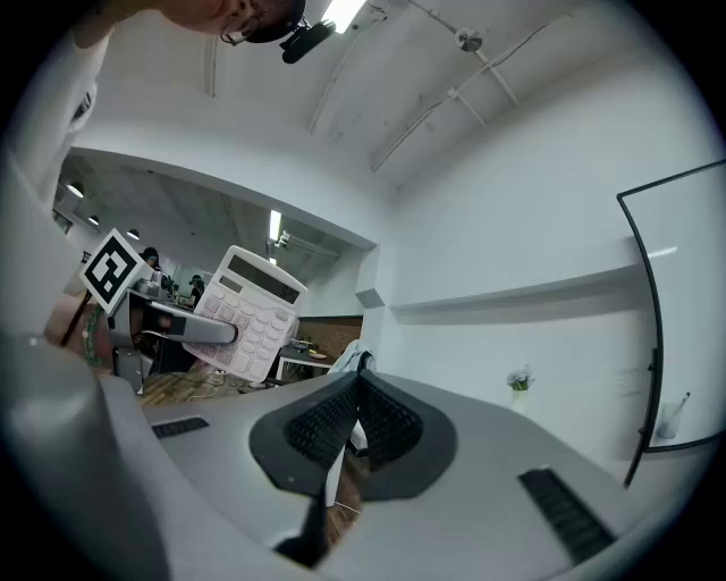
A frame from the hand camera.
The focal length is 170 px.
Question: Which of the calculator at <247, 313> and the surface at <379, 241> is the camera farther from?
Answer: It would be the surface at <379, 241>.

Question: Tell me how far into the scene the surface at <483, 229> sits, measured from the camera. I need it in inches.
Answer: It's 37.6 in away.

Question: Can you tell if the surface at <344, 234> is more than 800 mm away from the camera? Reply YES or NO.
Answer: YES.

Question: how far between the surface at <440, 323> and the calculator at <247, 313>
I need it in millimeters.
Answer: Estimated: 1309 mm.

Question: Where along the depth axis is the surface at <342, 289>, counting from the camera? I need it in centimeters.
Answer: Roughly 285.7 cm from the viewpoint.

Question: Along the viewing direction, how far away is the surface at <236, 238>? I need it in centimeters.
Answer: Approximately 403.6 cm.

